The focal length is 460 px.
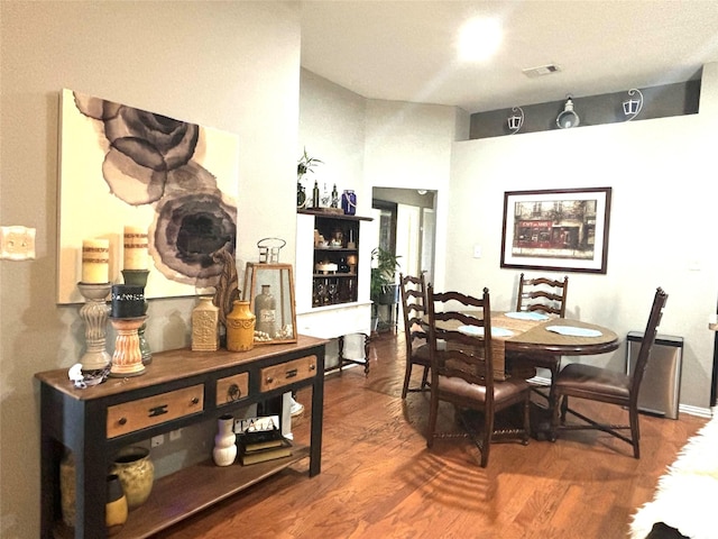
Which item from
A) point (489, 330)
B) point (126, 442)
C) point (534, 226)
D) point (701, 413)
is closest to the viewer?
point (126, 442)

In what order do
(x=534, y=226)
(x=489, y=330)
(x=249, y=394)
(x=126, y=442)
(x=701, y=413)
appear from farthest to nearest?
(x=534, y=226)
(x=701, y=413)
(x=489, y=330)
(x=249, y=394)
(x=126, y=442)

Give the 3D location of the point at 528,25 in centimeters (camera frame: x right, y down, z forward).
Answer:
(120, -172, 323)

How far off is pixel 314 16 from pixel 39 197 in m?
2.27

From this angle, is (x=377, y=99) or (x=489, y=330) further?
(x=377, y=99)

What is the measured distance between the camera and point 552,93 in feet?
15.3

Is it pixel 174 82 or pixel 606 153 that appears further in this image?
pixel 606 153

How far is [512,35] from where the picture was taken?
3400 millimetres

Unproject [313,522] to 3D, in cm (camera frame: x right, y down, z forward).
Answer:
(-21, 119, 214)

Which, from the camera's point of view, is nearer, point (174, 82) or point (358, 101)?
point (174, 82)

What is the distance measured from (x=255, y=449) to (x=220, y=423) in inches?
9.7

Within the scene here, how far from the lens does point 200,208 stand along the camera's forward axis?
7.77 feet

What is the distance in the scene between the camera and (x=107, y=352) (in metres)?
2.02

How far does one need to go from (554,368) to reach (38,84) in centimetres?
338

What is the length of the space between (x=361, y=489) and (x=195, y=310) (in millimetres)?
1283

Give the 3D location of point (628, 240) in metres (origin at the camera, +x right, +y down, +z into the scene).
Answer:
(2.44, -0.26, 4.14)

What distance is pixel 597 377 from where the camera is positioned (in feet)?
9.96

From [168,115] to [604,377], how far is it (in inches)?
120

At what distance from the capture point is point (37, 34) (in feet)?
5.74

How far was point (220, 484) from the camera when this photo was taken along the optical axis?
7.23 ft

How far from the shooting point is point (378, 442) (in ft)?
9.86

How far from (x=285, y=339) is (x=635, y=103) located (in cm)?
402

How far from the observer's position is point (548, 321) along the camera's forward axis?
3.65 metres
